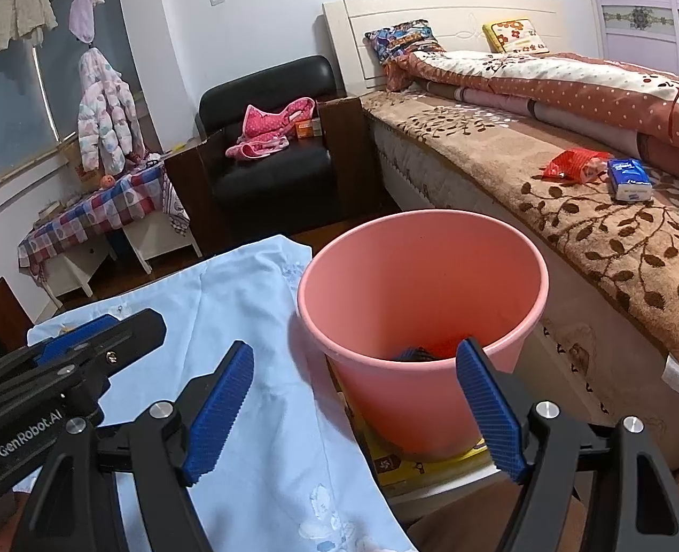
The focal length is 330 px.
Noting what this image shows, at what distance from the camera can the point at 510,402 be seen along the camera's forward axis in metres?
0.073

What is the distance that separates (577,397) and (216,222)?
1467mm

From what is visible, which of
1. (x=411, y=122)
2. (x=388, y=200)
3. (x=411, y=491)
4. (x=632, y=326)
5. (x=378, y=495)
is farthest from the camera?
(x=388, y=200)

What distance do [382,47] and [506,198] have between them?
1521 millimetres

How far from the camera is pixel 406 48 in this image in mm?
1429

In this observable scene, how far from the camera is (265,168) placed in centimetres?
134.3

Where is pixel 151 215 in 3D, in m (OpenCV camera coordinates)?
(-0.934, -0.287, 1.426)

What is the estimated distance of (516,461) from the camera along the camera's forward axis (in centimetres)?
6.0

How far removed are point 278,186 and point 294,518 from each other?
1.319 m

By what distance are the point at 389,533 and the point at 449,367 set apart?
0.114m

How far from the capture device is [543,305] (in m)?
0.208

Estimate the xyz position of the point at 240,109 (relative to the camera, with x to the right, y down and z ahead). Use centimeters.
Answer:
(-55.7, -90.0, 158.6)

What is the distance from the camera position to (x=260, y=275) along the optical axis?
391mm

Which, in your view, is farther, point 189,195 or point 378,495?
point 189,195

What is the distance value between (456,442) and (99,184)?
198.5 cm

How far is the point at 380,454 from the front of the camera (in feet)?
1.216

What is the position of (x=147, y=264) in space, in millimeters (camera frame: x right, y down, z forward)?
(-1060, -47, 1595)

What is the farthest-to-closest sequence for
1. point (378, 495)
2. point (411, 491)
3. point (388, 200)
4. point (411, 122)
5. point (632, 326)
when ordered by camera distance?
1. point (388, 200)
2. point (411, 122)
3. point (411, 491)
4. point (632, 326)
5. point (378, 495)

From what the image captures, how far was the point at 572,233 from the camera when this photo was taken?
0.316 metres

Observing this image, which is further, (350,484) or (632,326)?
(632,326)

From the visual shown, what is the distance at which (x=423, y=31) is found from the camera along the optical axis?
4.655 feet

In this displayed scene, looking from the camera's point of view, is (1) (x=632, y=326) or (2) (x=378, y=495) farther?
(1) (x=632, y=326)

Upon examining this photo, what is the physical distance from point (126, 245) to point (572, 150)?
2.345 m
